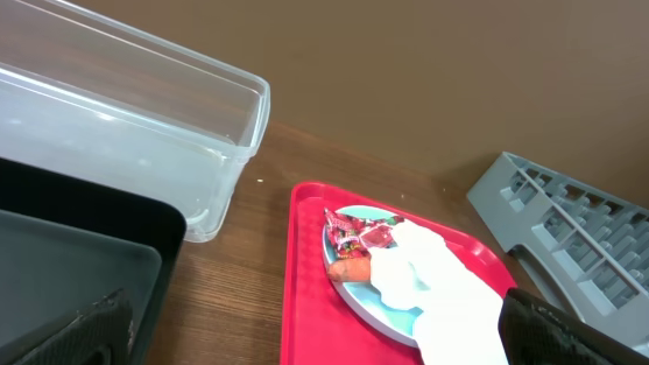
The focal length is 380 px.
The remaining forward travel before the fingers are even with the white napkin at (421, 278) is 7.7 inches.
Reaching the plate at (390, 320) means the fingers travel 2.4 inches right, 7.1 inches down and 6.4 inches forward.
The sideways correction needed to align the end effector with the white napkin is 3.6 inches right.
